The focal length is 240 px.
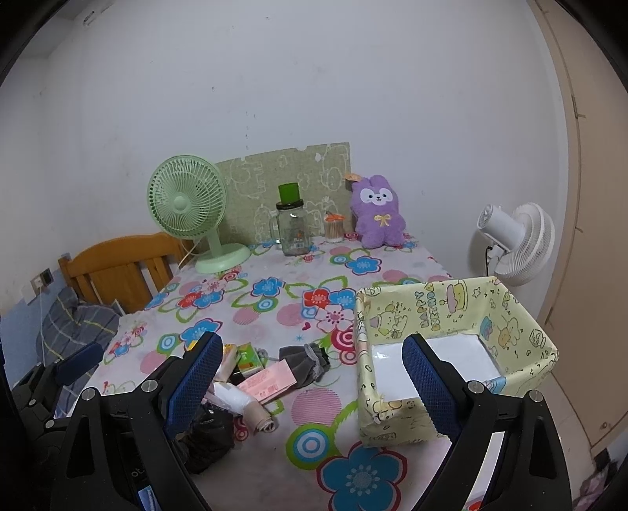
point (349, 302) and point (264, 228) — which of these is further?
point (264, 228)

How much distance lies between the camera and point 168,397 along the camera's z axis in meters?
0.064

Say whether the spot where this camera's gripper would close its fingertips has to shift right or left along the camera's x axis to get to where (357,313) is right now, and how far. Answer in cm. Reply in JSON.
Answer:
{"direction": "right", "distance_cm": 4.5}

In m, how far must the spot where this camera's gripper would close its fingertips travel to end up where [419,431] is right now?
0.143

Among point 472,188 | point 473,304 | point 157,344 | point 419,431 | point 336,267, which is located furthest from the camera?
point 472,188

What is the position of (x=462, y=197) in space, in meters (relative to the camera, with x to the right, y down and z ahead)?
(0.524, -0.248, 0.697)

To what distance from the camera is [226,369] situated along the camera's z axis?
264mm

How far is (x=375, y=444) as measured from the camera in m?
0.181

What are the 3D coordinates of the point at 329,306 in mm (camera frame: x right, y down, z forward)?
(31, 66, 425)

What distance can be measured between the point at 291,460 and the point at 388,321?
0.197 meters

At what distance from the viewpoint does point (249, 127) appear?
62.0 centimetres

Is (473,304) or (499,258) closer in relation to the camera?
(473,304)

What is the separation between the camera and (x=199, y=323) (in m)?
0.424

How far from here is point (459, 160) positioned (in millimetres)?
641

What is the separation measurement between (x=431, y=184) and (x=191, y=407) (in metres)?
0.820

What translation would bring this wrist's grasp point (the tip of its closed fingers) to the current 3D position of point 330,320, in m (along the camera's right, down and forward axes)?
(0.029, 0.047, 0.261)

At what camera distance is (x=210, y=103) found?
1.888ft

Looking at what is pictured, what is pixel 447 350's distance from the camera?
274 millimetres

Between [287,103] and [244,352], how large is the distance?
662 millimetres

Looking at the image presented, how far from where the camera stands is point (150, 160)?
644mm

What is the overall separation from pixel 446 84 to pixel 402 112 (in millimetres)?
215

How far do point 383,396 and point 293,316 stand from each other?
0.715 feet

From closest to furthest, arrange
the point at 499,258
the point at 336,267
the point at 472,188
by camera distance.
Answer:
1. the point at 336,267
2. the point at 499,258
3. the point at 472,188

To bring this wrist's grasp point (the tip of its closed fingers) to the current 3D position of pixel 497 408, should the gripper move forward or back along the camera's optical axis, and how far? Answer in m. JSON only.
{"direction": "back", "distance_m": 0.077}

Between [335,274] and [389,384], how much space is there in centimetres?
30.6

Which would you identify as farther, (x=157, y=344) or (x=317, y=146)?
(x=317, y=146)

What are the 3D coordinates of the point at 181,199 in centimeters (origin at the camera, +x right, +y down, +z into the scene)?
(-30.2, -16.0, 48.4)
